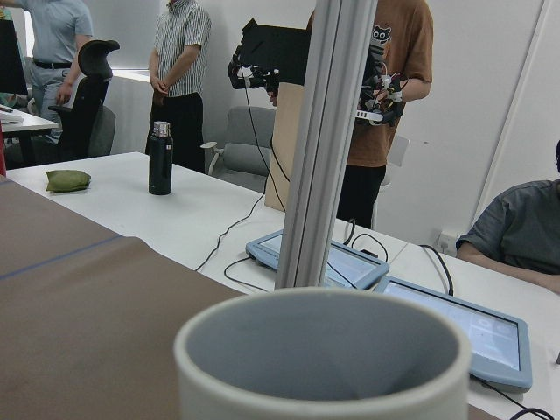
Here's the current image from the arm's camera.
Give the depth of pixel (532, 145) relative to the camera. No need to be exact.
Around 203 cm.

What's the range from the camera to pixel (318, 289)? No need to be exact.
Around 16 cm.

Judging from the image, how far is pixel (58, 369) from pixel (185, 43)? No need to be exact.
Around 226 cm.

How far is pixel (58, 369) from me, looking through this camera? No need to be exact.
Around 46 cm.

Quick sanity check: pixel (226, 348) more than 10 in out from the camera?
No.

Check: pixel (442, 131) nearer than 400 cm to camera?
Yes.

